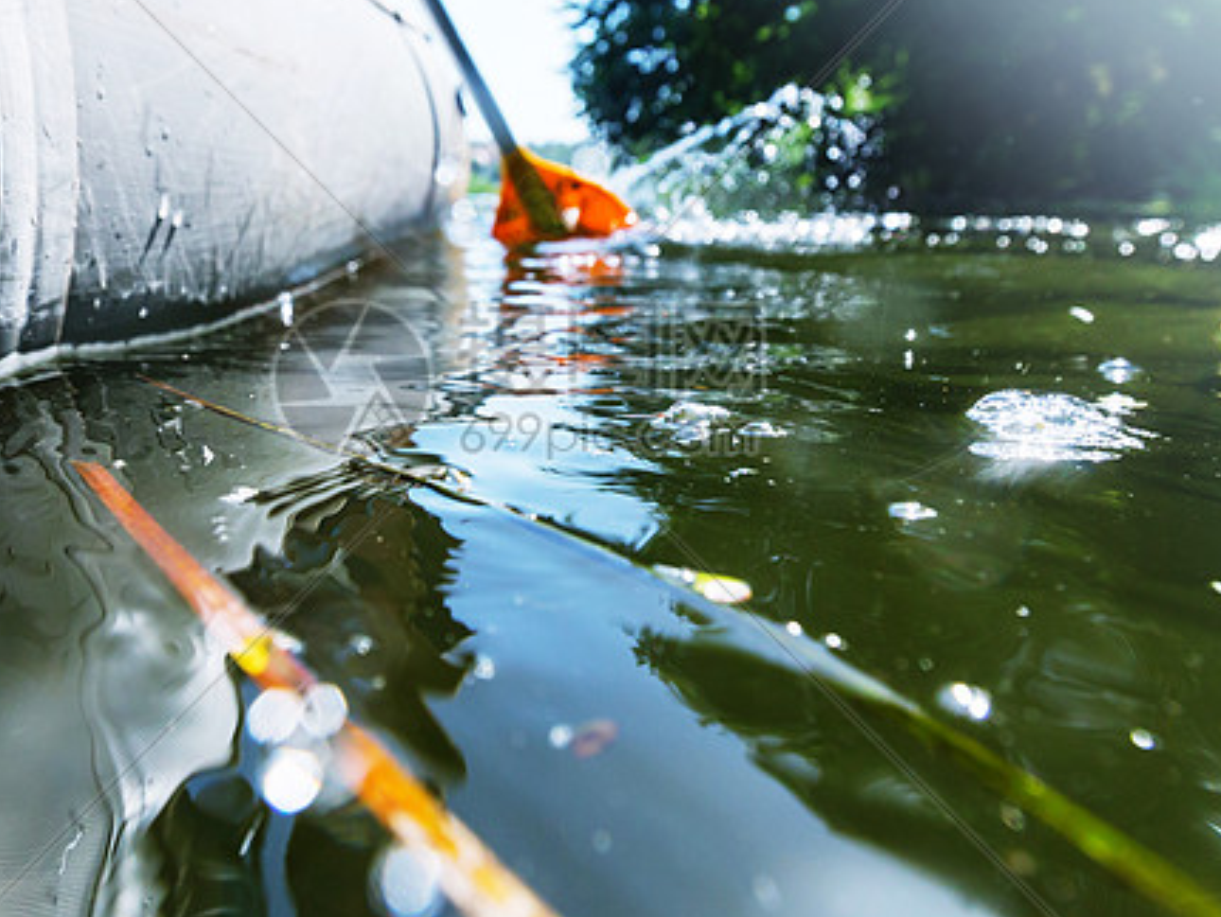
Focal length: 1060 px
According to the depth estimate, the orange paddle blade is 1.31 meters from the camera.
